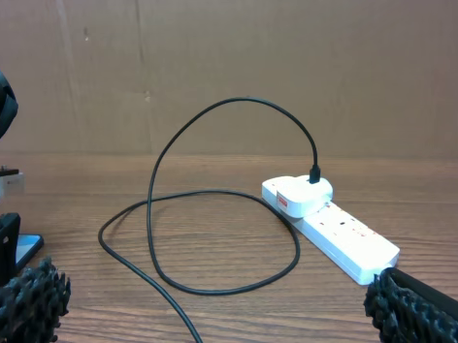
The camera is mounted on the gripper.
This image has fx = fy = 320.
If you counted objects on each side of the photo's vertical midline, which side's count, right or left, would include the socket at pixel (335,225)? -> right
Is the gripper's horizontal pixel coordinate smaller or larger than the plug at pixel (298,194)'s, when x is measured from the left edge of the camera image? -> smaller
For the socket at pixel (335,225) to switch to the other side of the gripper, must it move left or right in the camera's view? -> left
